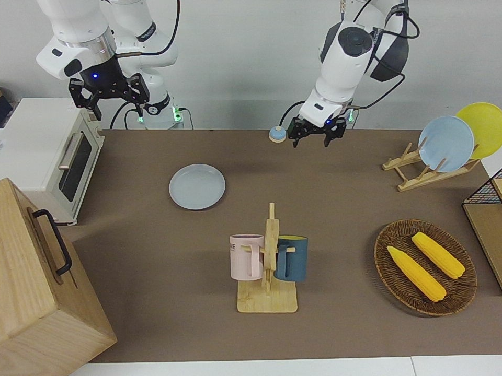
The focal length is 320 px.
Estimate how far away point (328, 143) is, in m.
0.907
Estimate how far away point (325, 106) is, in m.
0.722
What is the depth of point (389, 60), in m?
0.682
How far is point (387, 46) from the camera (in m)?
0.678
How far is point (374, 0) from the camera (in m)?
0.782
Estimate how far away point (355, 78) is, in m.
0.656
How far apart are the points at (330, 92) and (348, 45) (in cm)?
10.6
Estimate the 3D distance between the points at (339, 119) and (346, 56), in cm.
24.3
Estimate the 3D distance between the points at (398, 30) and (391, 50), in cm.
6.8
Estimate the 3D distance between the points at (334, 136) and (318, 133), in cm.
5.7
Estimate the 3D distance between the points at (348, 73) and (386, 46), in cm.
12.1
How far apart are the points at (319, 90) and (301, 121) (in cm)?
12.5
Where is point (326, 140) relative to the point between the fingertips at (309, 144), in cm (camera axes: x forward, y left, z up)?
-0.9, -4.6, 1.1
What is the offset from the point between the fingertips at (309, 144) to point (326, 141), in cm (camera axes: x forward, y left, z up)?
-1.4, -4.6, 0.7
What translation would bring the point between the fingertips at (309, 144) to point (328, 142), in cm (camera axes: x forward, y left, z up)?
-2.2, -4.9, 0.4
